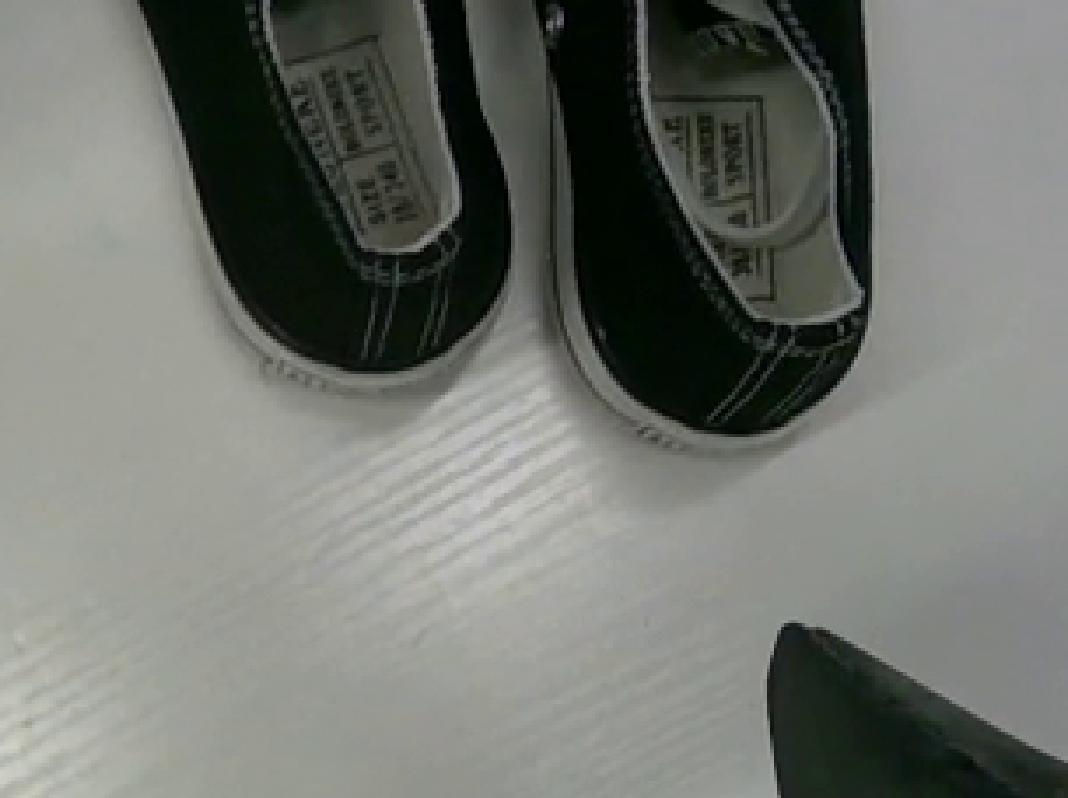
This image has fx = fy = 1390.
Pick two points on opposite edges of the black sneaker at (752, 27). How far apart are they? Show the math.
Actual span ≈ 6.0 cm
Endpoints: (555, 52), (861, 14)
Span in the image = √((861 − 555)² + (52 − 14)²) = 308 px
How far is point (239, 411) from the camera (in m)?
0.301
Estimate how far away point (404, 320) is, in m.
0.249
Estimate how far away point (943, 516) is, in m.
0.302
